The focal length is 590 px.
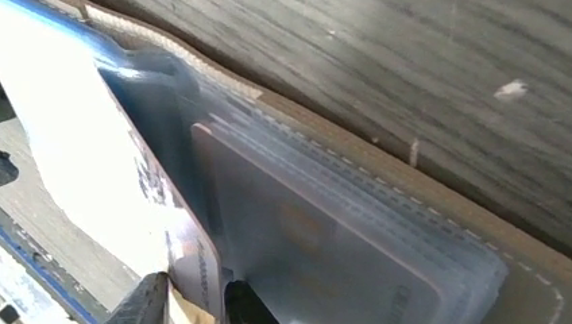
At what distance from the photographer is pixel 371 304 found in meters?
0.103

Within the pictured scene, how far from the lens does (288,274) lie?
0.385 ft

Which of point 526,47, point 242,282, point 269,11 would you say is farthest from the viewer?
point 242,282

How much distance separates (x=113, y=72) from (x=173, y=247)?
0.043m

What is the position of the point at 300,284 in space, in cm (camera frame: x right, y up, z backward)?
(0.3, -2.4, -11.6)

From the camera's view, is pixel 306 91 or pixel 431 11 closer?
pixel 431 11

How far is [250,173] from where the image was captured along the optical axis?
10.9 centimetres

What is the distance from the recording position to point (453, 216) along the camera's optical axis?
86 millimetres

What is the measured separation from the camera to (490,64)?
0.073 meters

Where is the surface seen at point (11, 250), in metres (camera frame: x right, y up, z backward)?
(-0.216, -0.069, -0.432)

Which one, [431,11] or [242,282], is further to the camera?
[242,282]

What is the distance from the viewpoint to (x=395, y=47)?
0.262 feet

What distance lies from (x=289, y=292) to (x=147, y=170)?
40mm

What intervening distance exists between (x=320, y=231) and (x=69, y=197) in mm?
105

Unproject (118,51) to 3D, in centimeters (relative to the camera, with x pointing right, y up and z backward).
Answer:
(-3.4, 2.2, -11.7)

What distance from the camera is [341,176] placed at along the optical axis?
0.095 metres

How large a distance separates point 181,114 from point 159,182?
0.017 meters

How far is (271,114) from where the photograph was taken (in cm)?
9.9

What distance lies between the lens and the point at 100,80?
12.1cm

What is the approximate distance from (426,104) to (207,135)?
0.146 ft

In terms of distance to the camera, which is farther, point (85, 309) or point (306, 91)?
point (85, 309)

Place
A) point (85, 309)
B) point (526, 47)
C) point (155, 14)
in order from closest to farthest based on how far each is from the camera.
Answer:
1. point (526, 47)
2. point (155, 14)
3. point (85, 309)

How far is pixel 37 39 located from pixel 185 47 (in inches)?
1.76
